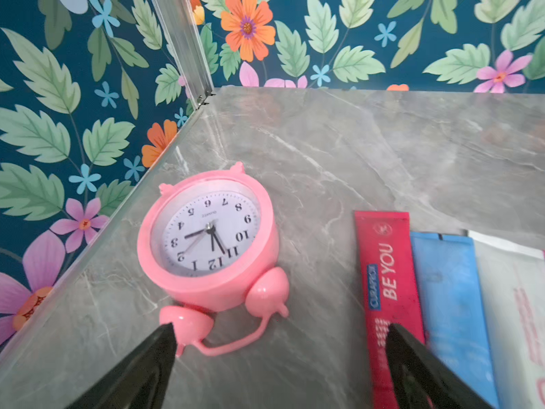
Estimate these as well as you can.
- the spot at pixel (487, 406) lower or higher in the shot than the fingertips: lower
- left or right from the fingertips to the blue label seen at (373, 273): right
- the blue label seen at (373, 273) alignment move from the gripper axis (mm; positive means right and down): 62, 27
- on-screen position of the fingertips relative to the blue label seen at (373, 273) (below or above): below
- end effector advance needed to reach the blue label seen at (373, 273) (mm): 63
